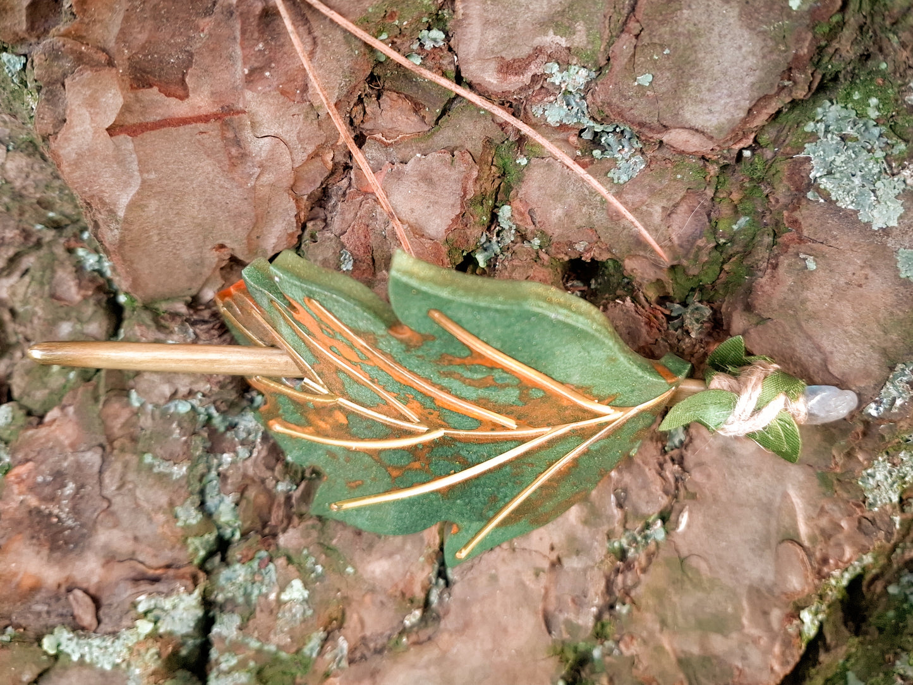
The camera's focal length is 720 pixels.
Who's closer to the camera, the spot at (512, 516) or the jute twine wrapping at (750, 399)? Answer in JSON.
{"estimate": "jute twine wrapping at (750, 399)"}
Who's closer to the camera, the spot at (306, 226) or the small green fabric leaf at (701, 410)? Answer in JSON.
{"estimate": "small green fabric leaf at (701, 410)"}
Along the viewing direction, how far away is the polished wooden stick tip at (169, 358) (centimeters)? Answer in JSON.
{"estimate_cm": 15.8}
Find the depth of the spot at (533, 167). (Unit: centimeters) Answer in JSON.
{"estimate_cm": 16.5}
Along the viewing direction, how far away is the spot at (439, 215) (centimeters)? Answer in JSON.
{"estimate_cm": 16.9}
